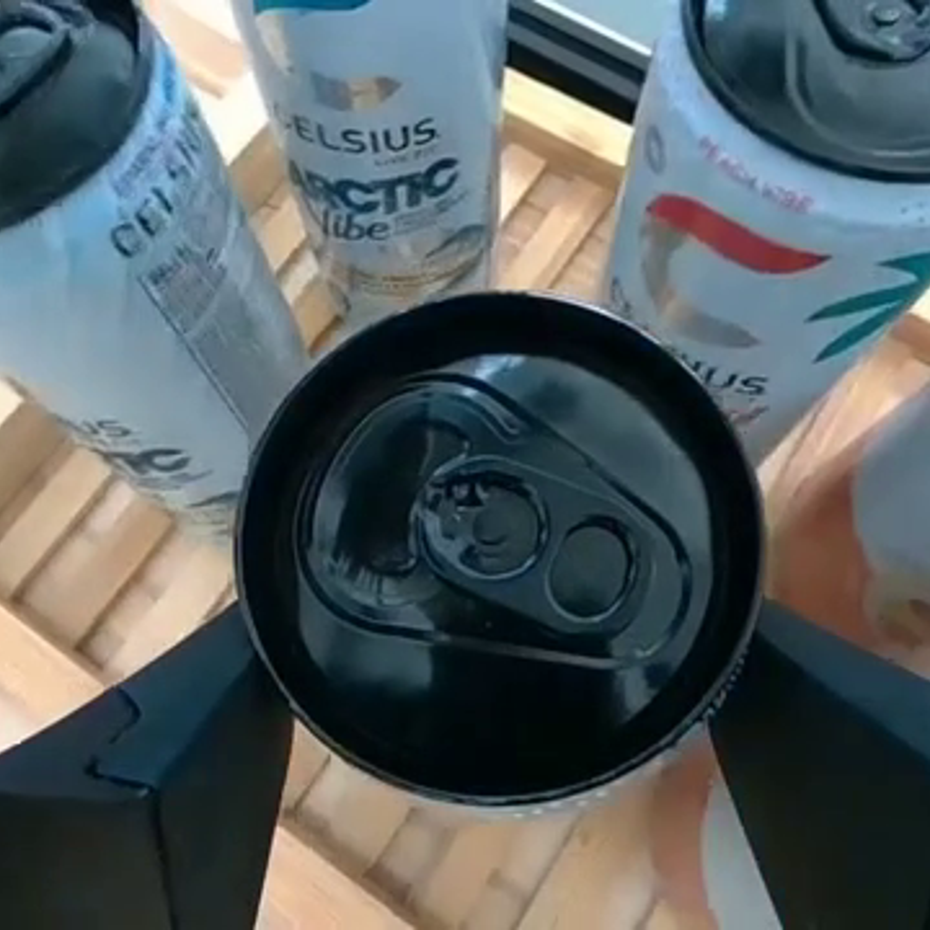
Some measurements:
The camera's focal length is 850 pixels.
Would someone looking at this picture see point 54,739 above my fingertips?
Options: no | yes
no
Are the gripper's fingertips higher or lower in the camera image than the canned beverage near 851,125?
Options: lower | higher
lower
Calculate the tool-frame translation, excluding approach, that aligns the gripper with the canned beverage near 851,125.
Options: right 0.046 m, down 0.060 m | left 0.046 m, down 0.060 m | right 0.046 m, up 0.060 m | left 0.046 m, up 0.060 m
right 0.046 m, up 0.060 m
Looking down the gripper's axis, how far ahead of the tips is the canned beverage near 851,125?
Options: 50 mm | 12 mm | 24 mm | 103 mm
24 mm
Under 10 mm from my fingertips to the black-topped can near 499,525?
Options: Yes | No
No
